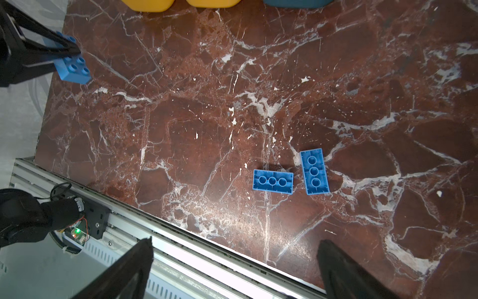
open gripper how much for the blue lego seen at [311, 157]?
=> 0.03 metres
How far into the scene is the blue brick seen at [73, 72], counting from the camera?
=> 0.25 metres
